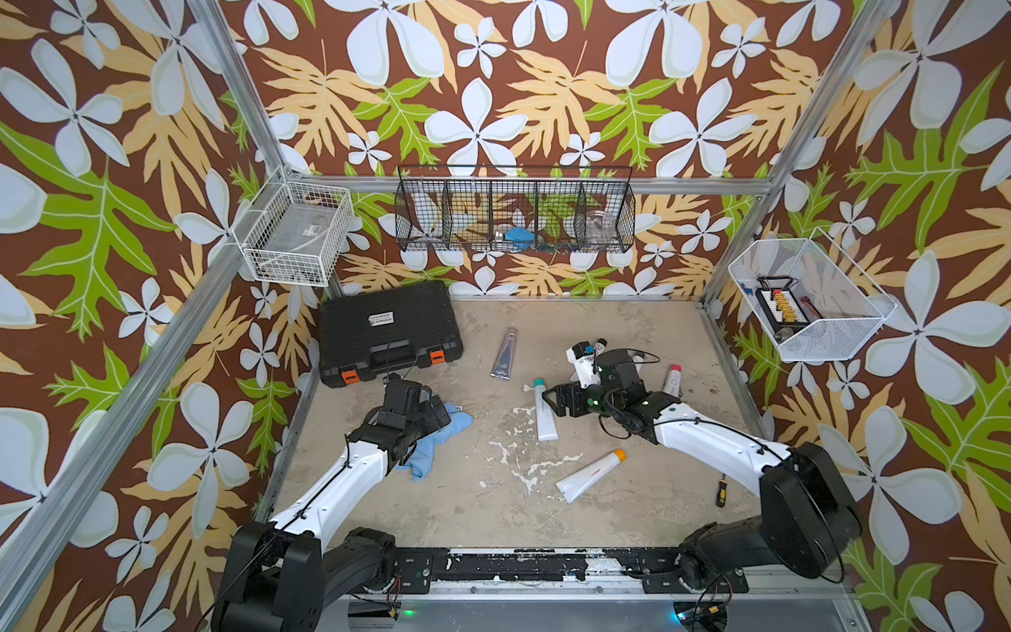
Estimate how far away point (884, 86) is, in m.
0.687
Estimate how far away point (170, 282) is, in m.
0.633
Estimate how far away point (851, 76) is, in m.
0.760
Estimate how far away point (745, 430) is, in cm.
96.0
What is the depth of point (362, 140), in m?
0.884
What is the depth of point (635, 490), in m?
0.864
